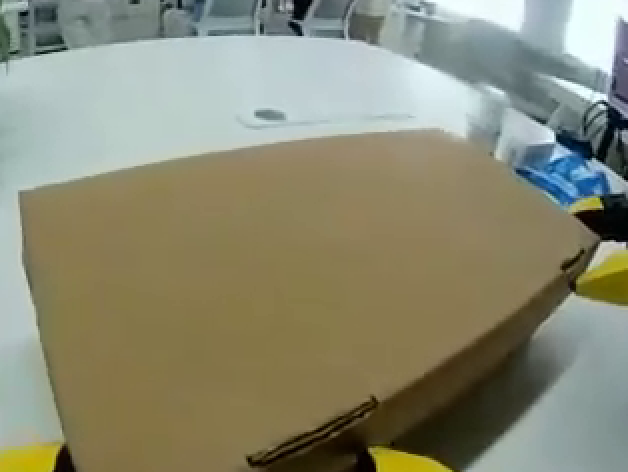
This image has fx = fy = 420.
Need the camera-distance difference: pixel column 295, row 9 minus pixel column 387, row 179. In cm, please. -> 244.4
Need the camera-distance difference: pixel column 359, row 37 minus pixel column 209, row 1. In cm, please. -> 97.5
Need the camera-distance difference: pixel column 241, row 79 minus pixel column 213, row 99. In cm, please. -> 9.8
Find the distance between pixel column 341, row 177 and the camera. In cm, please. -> 20.5
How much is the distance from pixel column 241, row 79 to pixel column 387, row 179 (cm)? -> 51.9
